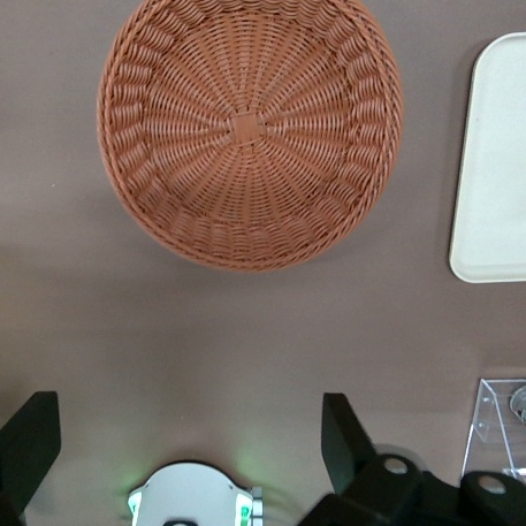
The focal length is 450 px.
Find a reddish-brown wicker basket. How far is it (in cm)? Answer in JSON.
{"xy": [249, 122], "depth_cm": 46.5}
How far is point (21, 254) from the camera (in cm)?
54.7
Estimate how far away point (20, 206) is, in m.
0.523
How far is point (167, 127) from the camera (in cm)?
47.0
